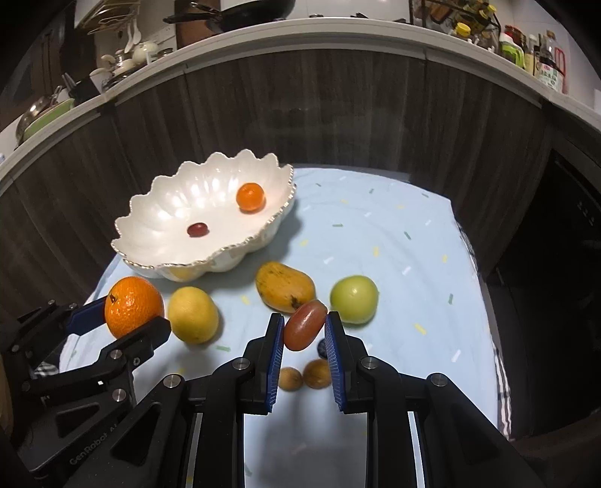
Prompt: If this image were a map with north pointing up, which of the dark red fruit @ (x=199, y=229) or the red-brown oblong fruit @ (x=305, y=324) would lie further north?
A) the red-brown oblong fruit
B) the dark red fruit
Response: B

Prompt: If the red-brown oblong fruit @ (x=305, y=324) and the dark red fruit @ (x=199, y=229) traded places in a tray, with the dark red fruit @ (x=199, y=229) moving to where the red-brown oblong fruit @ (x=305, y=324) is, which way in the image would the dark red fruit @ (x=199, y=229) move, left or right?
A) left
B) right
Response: B

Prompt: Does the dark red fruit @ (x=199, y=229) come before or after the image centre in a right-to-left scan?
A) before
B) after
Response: B

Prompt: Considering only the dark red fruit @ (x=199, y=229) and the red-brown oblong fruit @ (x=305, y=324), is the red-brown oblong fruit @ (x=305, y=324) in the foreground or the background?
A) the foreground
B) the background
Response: A

